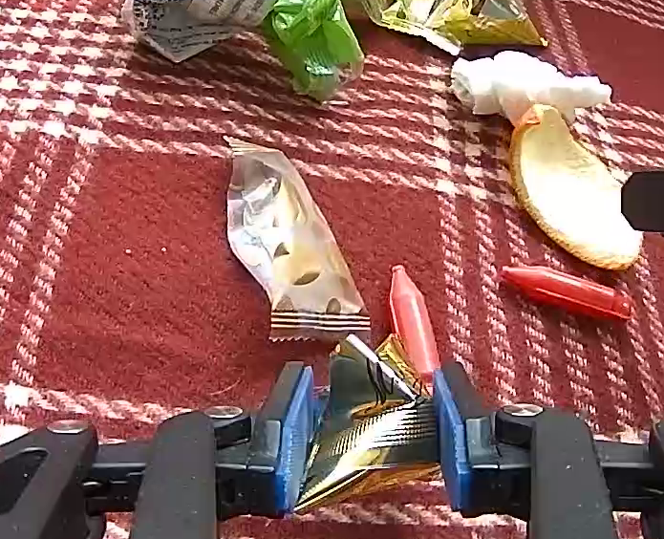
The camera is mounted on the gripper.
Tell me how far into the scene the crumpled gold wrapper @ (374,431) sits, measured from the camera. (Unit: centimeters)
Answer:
13.1 centimeters
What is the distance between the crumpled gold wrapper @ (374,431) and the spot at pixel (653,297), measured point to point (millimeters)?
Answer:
155 millimeters
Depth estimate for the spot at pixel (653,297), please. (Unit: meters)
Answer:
0.241 meters
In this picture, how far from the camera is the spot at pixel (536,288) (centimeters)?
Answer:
22.3 centimeters
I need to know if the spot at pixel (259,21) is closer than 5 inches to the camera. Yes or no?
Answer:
no
